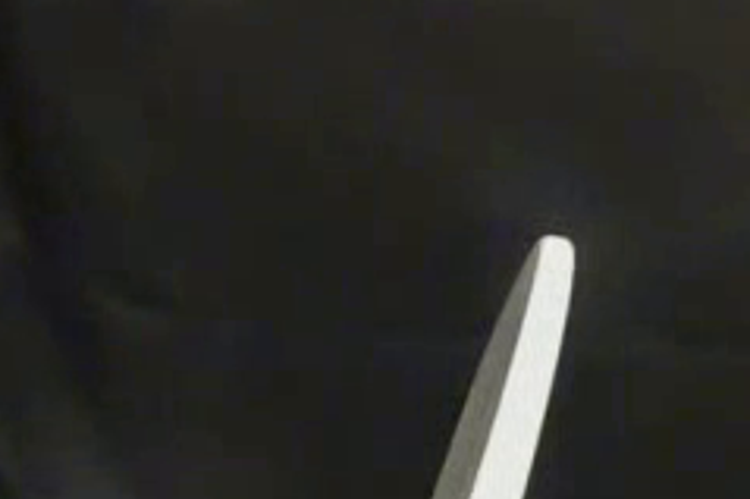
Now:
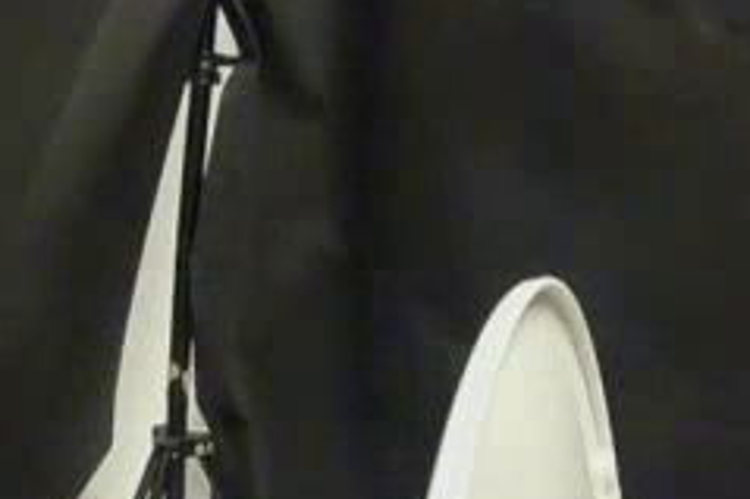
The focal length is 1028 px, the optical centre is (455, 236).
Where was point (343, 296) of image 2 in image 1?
[30, 283]
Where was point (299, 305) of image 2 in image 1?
out of view
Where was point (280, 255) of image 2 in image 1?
out of view
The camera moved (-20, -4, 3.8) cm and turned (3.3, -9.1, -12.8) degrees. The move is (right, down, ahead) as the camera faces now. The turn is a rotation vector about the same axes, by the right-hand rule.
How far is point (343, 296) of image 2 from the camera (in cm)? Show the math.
In image 1: (30, 283)
Lens distortion: too large to triangulate
Depth ≈ 118.3 cm
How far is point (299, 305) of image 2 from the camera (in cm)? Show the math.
In image 1: out of view, so can't triangulate
Depth ≈ 118.5 cm
